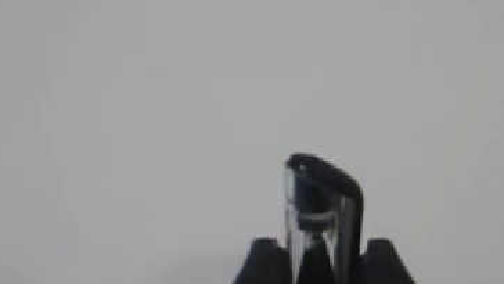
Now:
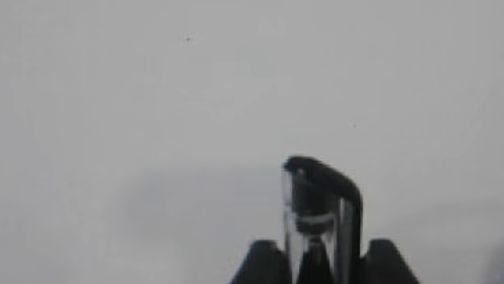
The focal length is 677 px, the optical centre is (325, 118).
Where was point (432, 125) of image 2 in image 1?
[470, 247]
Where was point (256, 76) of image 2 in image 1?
hidden
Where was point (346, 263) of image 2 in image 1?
on the gripper
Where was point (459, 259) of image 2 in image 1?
out of view
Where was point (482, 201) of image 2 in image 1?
out of view
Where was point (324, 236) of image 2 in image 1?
moved
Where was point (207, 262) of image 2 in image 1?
out of view
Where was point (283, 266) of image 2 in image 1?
on the gripper
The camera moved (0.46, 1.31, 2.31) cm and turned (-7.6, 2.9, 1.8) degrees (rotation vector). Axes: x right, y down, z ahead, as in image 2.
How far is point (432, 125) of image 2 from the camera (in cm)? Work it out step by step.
In image 1: (470, 247)
Lens distortion: small
Corrected for the turn = (470, 247) rotated by (7.6, -2.9, -1.8) degrees = (435, 151)
Shift in y = 151 - 125 = 26 px
Pixels from centre = 151 - 118 = 33 px
Depth = (focal length · move down - pixels from centre · move ahead) / shift = (677 · 1.31 - 33 · 2.31) / 26 = (886.87 - 76.23) / 26 = 810.64 / 26 = 31.2 cm
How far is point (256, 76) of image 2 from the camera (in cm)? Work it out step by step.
In image 1: hidden, so can't triangulate
Estimated depth ≈ 35.1 cm
